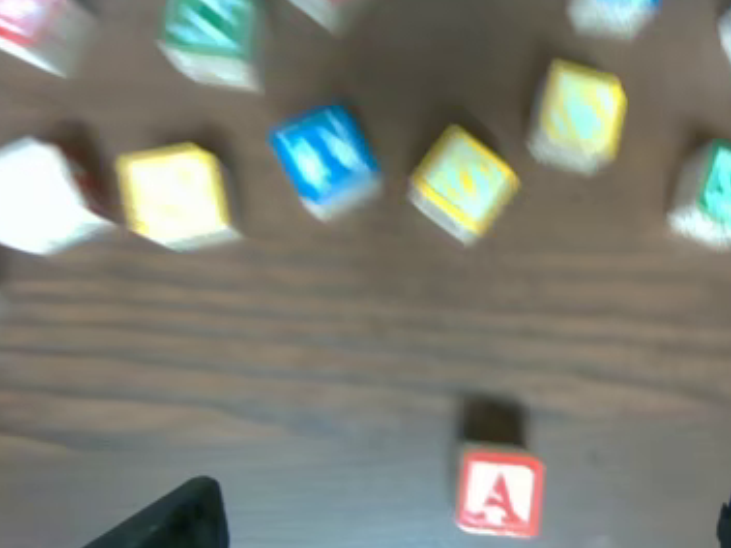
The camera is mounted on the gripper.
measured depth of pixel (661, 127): 29.2 cm
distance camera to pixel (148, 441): 28.3 cm
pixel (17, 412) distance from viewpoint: 28.5 cm
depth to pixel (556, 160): 29.0 cm
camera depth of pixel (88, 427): 28.4 cm
